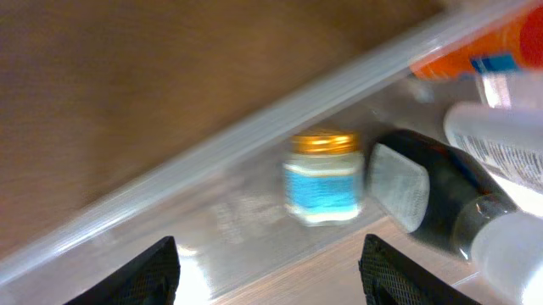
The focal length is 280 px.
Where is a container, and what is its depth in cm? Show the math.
Position in the image: (325, 160)
Edges: (285, 177), (361, 177)
Apparent size = 361 - 285 = 76 px
Real size ≈ 4.6 cm
Depth = focal length * real size / apparent size = 280 * 4.6 / 76 = 16.9 cm
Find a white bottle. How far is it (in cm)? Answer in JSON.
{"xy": [498, 134], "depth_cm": 14.2}
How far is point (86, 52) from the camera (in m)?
0.167
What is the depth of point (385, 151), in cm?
17.0
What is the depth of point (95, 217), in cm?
19.4
